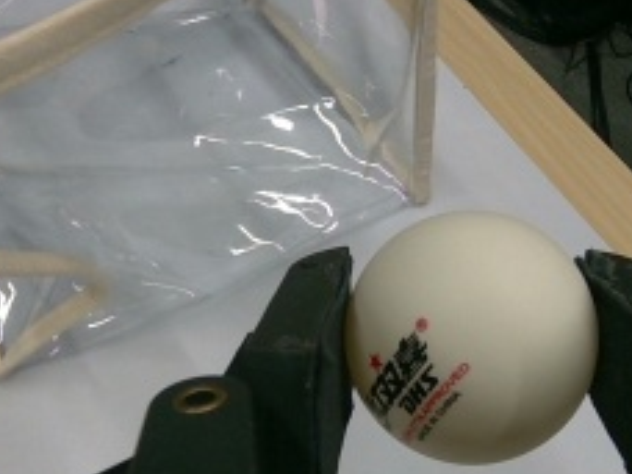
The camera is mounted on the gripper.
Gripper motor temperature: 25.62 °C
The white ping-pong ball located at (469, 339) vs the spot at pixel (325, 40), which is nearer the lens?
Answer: The white ping-pong ball located at (469, 339)
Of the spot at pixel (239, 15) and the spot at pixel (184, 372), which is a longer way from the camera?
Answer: The spot at pixel (239, 15)
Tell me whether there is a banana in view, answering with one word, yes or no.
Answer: No
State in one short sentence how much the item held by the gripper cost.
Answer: I can't tell its price from the photo.
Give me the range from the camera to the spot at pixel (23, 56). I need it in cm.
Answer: 15.0cm
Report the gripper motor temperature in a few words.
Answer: 25.62 °C
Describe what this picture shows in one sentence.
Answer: A dark gripper holds a white DHS ping-pong ball over a white surface, next to a clear plastic bag with beige trim.
